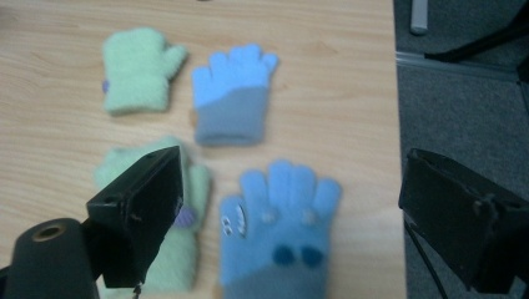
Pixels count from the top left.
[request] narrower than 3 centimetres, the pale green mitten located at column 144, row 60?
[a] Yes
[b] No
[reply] b
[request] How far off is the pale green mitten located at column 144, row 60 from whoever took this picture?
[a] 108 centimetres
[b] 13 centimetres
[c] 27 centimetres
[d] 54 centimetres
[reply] c
